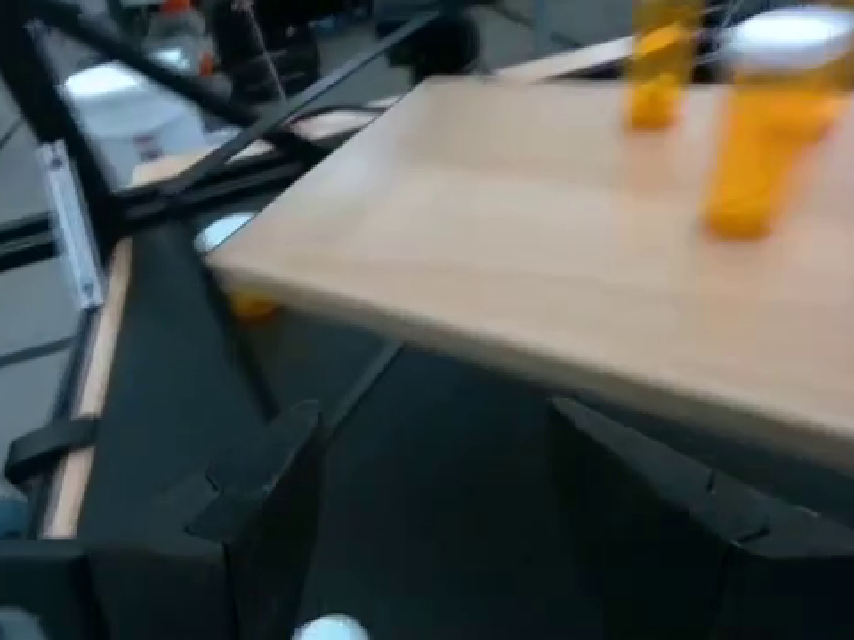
Would you say the white cap at pixel (796, 38) is closer to the viewer than the bottle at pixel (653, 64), or farther from the viewer?
(A) farther
(B) closer
(B) closer
Up or down: which image direction moves the gripper away from the white cap at pixel (796, 38)?
(A) up
(B) down
(B) down
is the robot's hand on the left or right of the white cap at pixel (796, 38) in this shot?
(A) right
(B) left
(B) left
